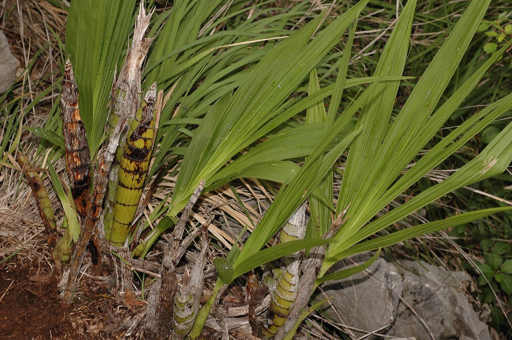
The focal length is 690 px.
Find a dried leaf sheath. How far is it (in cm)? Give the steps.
Pixel: (126, 102)
Edges: (106, 237), (143, 7)
Size in pixels = √((143 - 106)² + (237 - 7)²) = 233 px
True size ≈ 21.6 cm
Distance from the camera = focal length × true size / size in pixels = 690 × 21.6 / 233 = 64.0 cm
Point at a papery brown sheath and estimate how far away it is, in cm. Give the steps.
Pixel: (77, 151)
Edges: (68, 58), (95, 265)
Size in pixels = √((95 - 68)² + (265 - 58)²) = 209 px
True size ≈ 19.9 cm
Distance from the camera = focal length × true size / size in pixels = 690 × 19.9 / 209 = 65.7 cm
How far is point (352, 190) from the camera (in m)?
0.632
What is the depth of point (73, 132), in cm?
65.4
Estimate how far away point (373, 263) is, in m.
0.801
